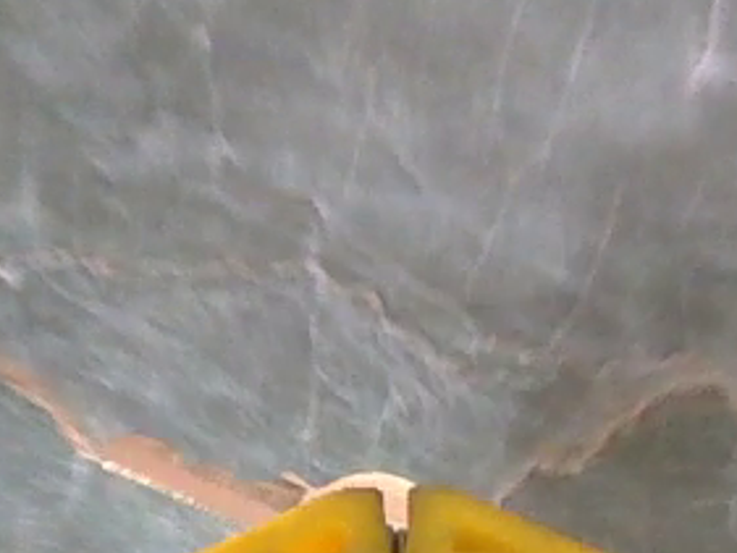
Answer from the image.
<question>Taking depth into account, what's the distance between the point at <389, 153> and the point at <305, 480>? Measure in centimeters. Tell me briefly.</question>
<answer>roughly 4.8 cm</answer>
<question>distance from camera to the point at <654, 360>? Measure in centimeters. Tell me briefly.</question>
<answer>13.7 cm from the camera.</answer>
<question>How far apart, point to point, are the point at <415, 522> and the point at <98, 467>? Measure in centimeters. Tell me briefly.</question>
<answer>8.4 cm or so.</answer>
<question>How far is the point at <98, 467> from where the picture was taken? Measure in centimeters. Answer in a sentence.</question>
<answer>I'd estimate 15.7 cm.</answer>
